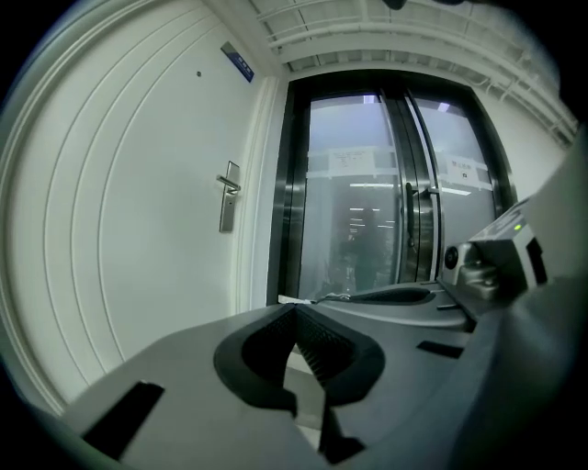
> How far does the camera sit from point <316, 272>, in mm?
882 mm
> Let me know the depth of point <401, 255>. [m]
0.679 m
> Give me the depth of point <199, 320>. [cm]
42.5 cm
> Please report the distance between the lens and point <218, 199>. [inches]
20.4 in
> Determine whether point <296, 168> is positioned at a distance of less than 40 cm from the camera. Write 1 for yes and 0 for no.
0
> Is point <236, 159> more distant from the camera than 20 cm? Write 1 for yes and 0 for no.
1
